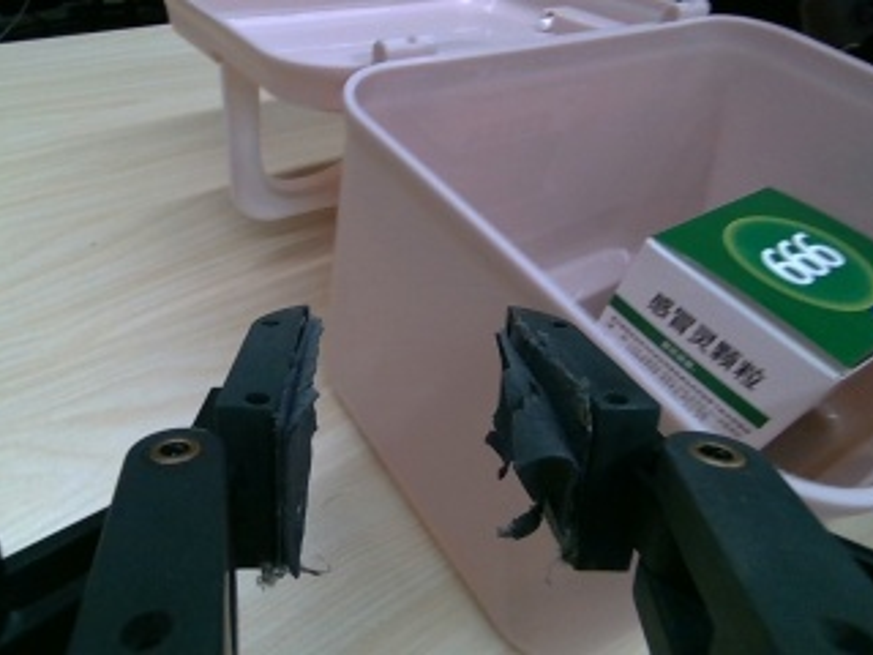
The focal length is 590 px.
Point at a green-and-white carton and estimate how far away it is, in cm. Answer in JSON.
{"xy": [765, 298], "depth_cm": 20.0}
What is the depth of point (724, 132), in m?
0.276
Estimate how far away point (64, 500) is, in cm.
20.7
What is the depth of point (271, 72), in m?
0.199
